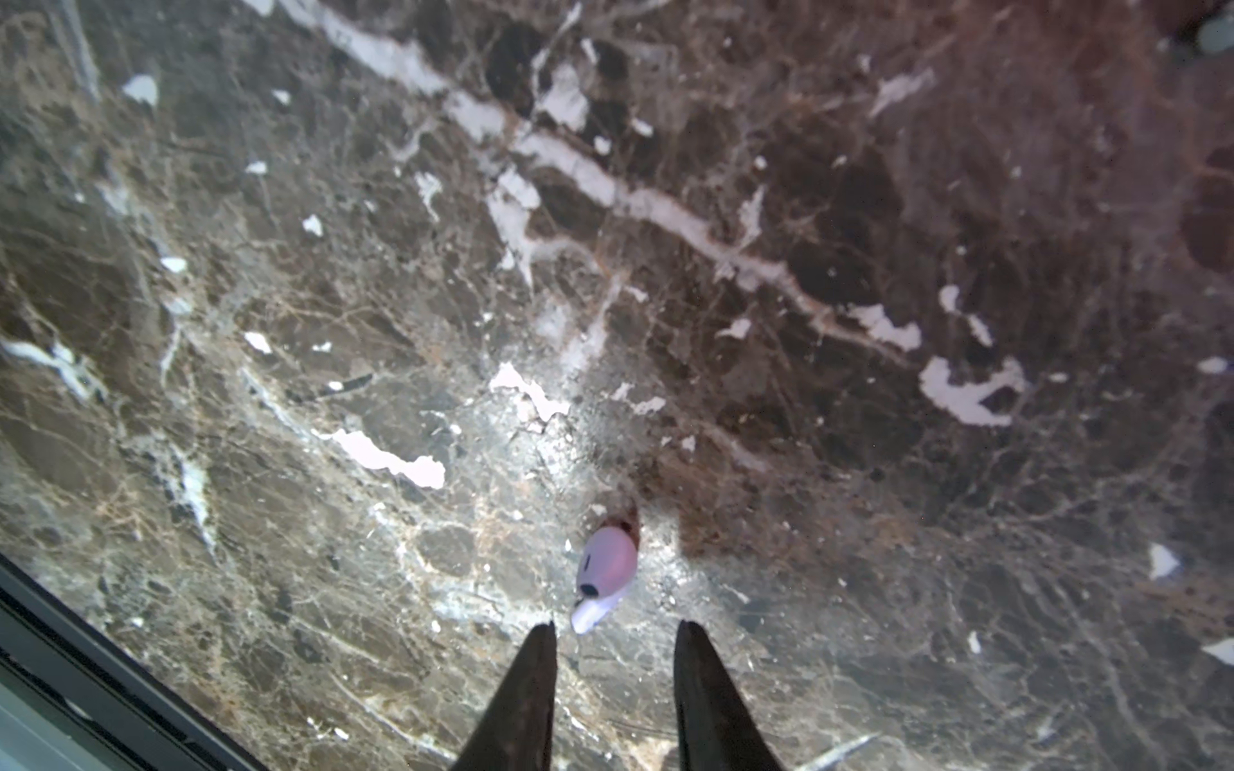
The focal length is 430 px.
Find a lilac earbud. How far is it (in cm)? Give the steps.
Position in the image: (610, 552)
Edge pixels: (595, 624), (617, 527)
Size in pixels = sqrt((617 - 595)^2 + (624 - 527)^2) = 99 px
True size ≈ 2.5 cm
Distance = focal length * true size / size in pixels = 430 * 2.5 / 99 = 10.9 cm
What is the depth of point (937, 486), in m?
0.10
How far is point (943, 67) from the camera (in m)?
0.08
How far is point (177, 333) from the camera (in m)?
0.11
